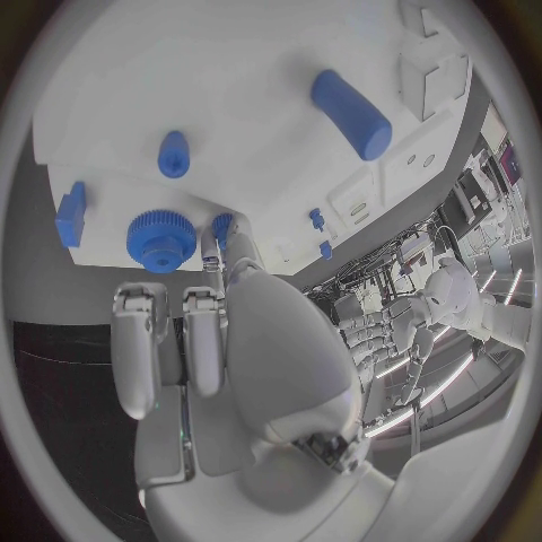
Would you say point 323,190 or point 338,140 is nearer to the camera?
point 338,140

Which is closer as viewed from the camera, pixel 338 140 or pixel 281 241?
pixel 338 140

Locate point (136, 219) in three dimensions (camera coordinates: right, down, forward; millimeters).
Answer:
(-95, -30, 84)

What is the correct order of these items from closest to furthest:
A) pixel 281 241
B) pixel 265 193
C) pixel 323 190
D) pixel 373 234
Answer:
pixel 265 193
pixel 323 190
pixel 281 241
pixel 373 234

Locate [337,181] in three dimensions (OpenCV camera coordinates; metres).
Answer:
(0.068, -0.070, 0.129)

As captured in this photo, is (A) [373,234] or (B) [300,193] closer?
(B) [300,193]

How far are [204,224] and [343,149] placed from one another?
0.403 feet

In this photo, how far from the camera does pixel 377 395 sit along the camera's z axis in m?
2.434

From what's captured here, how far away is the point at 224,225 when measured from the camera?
118 millimetres

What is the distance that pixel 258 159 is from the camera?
8.2cm

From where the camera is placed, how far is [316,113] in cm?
6.2

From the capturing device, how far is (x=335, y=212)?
17.7 centimetres

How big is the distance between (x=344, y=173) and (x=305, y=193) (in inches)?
1.68

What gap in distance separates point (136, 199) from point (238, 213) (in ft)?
0.254

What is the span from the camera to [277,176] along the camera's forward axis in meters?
0.101

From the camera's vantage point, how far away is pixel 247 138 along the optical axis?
65 mm

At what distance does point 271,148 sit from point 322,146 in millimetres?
38

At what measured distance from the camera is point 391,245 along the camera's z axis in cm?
50.7

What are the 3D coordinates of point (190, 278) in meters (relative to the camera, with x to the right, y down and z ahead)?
(-0.106, 0.008, 0.195)

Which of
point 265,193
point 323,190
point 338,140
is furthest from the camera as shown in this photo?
point 323,190

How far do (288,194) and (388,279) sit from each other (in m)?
1.229

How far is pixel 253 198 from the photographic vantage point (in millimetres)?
114

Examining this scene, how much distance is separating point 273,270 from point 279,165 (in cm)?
19.9
